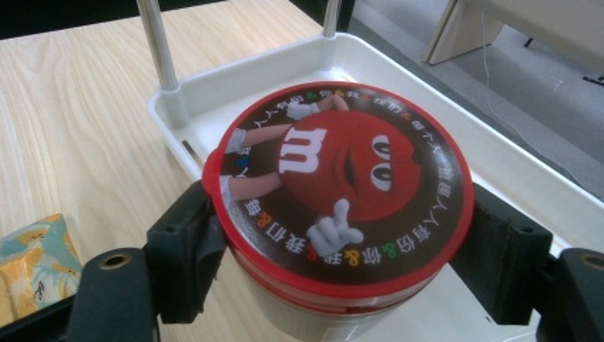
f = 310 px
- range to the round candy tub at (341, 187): 8 centimeters
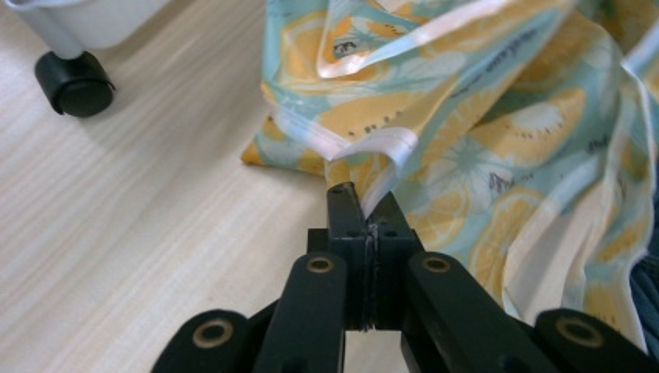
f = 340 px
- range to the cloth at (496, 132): 19 centimeters
